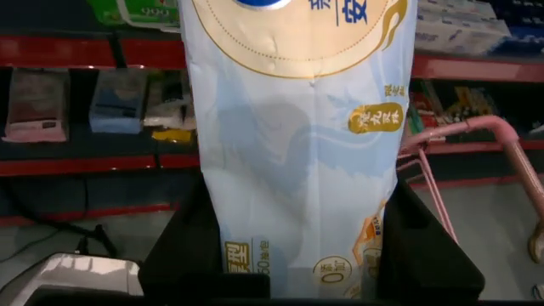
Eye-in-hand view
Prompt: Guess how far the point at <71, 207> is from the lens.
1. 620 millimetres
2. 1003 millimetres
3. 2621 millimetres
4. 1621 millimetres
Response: 2

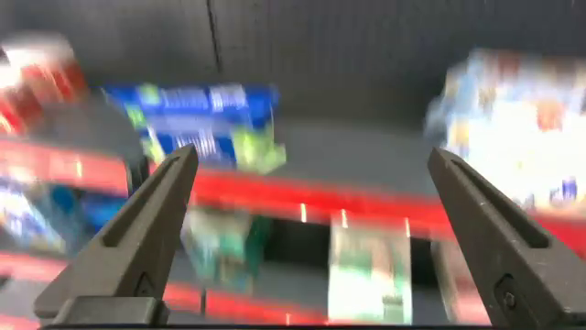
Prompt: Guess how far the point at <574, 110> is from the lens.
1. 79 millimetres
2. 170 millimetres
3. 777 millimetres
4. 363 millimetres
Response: 4

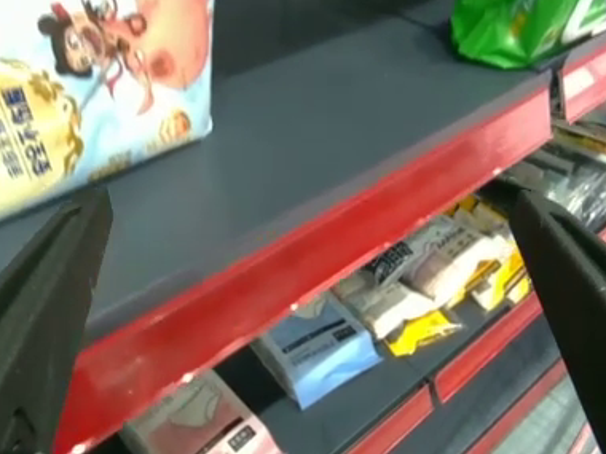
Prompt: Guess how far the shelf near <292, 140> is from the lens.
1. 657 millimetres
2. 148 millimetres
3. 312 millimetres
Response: 3

